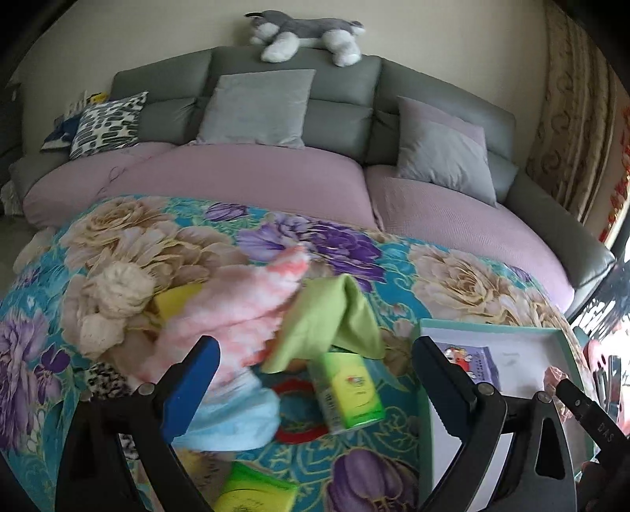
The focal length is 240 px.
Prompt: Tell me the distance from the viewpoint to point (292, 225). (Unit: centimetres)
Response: about 37.1 centimetres

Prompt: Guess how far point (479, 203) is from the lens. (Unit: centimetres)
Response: about 64.5 centimetres

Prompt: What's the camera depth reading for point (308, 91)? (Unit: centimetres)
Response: about 73.7 centimetres

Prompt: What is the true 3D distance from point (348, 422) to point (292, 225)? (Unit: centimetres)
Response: about 29.4 centimetres

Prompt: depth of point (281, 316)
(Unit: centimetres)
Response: about 18.6 centimetres

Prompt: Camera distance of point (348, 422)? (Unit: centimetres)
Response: about 13.9 centimetres

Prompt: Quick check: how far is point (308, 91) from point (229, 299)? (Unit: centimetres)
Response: about 91.0 centimetres

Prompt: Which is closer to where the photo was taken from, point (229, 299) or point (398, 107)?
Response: point (229, 299)

